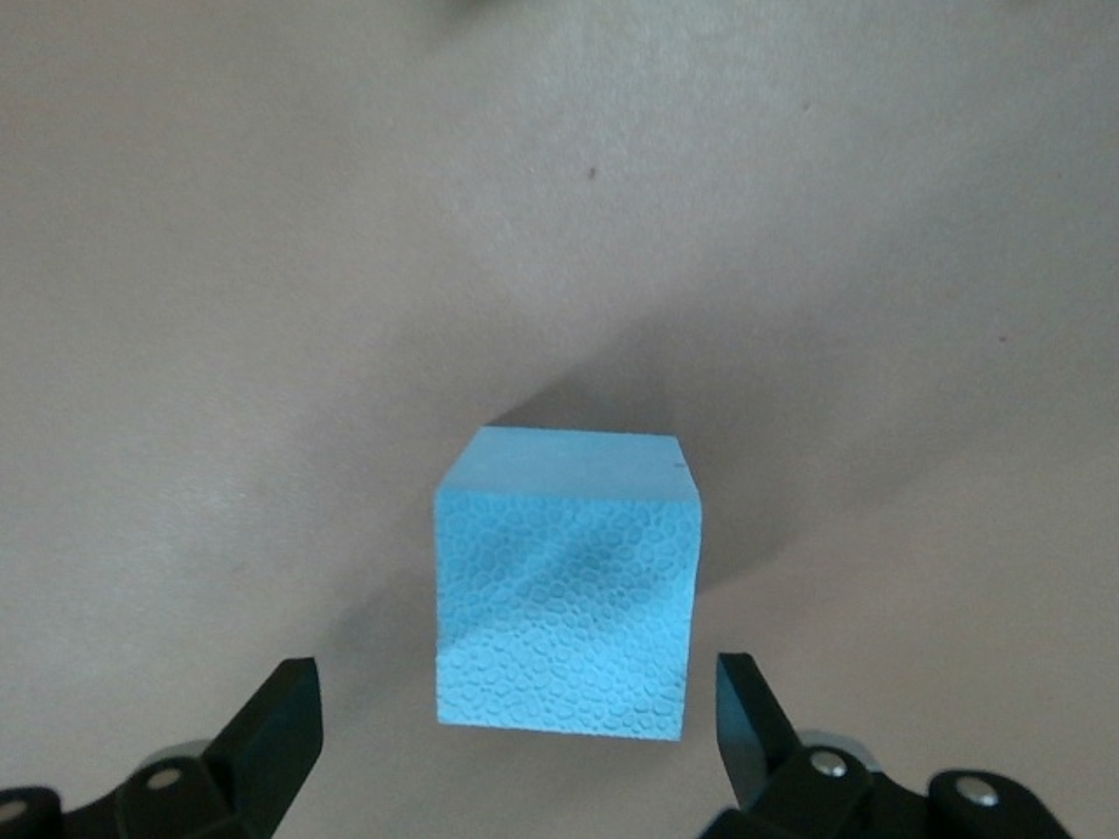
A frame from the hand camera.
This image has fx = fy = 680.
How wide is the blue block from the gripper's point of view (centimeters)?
Roughly 5.5 cm
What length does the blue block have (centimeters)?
Roughly 7.8 cm
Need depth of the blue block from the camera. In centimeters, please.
Roughly 14.2 cm
